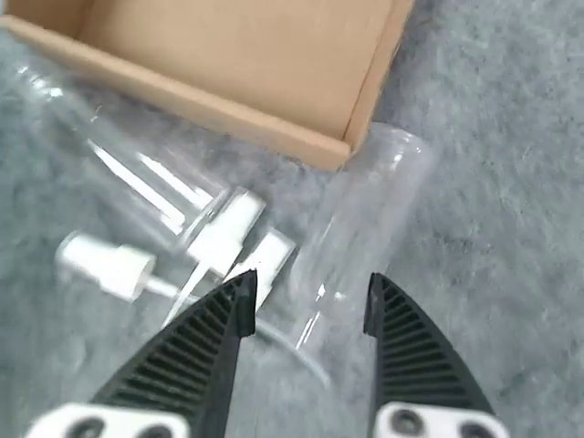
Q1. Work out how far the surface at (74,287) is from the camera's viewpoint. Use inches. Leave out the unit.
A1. 9.0

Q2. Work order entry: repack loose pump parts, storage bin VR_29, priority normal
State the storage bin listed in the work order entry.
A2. The storage bin listed is VR_29.

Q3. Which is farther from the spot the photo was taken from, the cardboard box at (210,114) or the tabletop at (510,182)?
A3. tabletop

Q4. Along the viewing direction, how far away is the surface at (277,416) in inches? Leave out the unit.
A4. 8.8

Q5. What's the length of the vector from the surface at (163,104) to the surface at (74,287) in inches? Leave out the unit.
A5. 4.4

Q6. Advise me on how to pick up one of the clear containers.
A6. Grip it gently around its sides so that it doesn't get squashed or slip.

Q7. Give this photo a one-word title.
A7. Bottles

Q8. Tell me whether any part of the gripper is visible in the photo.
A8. Yes, it is.

